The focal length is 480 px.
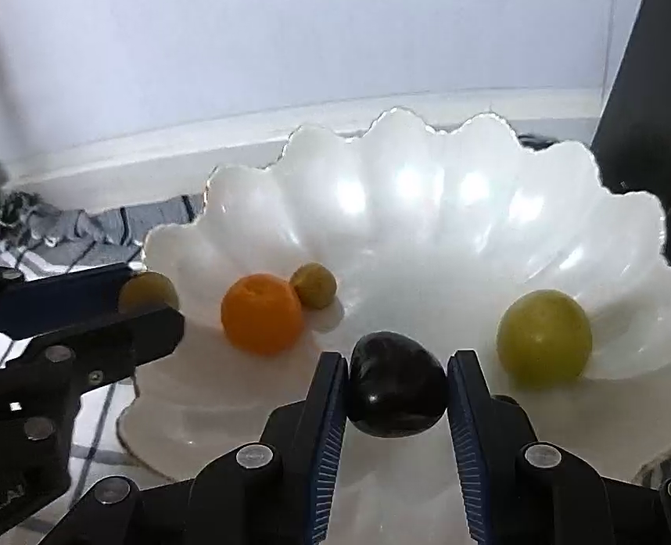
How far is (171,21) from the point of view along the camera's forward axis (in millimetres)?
307

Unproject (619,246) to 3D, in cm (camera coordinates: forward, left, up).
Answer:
(22.1, -14.8, 1.2)

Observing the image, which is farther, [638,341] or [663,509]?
[638,341]

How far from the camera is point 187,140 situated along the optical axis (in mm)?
374

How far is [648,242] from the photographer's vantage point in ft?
0.670

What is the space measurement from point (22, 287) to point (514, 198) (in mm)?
260

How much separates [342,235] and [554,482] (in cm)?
25.2

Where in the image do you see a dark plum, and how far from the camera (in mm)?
[396, 383], 112 mm

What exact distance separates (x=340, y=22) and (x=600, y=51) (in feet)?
0.646

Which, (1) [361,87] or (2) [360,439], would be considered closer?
(2) [360,439]

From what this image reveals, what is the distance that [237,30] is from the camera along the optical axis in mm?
312

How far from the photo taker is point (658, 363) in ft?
0.562

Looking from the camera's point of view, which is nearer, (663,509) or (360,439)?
(663,509)

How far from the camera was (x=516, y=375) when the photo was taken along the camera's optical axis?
0.706ft

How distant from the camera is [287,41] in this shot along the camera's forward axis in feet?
1.041

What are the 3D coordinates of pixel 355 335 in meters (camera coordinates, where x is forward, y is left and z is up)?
(0.265, -0.011, -0.035)

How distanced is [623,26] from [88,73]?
426 millimetres

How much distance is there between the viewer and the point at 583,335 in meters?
0.195
